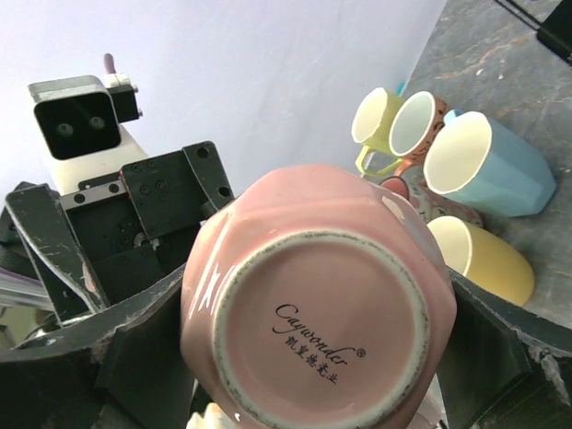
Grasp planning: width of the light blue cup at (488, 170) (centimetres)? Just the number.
7
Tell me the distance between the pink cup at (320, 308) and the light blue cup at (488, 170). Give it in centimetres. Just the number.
30
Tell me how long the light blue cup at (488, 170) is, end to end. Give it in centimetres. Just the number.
12
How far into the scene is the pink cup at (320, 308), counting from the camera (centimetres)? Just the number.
9
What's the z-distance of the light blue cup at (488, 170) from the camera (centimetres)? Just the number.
34
